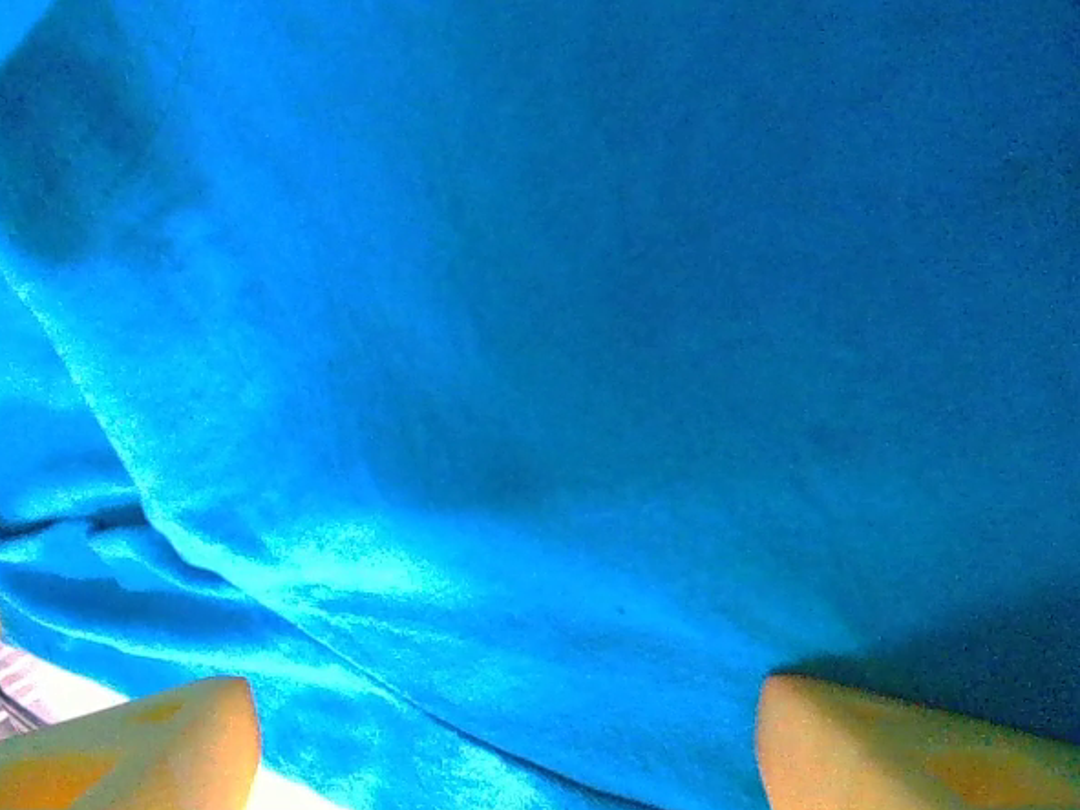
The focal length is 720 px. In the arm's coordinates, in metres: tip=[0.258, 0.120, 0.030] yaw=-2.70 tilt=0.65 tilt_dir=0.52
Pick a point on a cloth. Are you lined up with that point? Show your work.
Cloth: at (505, 379)
Going straight down, the gripper lands at: (586, 626)
Offset right in the picture ≈ -0.015 m
Offset up in the picture ≈ 0.037 m
Picture right, in the arm's axes = (cos(yaw), sin(yaw)) = (cos(-2.70), sin(-2.70)) = (-0.904, -0.427)
Picture up, in the arm's axes = (-sin(yaw), cos(yaw)) = (0.427, -0.904)
Move = offset right × picture right + offset up × picture up = -0.015 × (-0.904, -0.427) + 0.037 × (0.427, -0.904) = (0.029, -0.027) m
Goal = tip + move = (0.258, 0.120) + (0.029, -0.027) = (0.287, 0.093) m
Length of the move = √(0.029² + (-0.027)²) = 0.040 m
Lined up (within 0.02 m)? 0.040 ≥ 0.02, so no
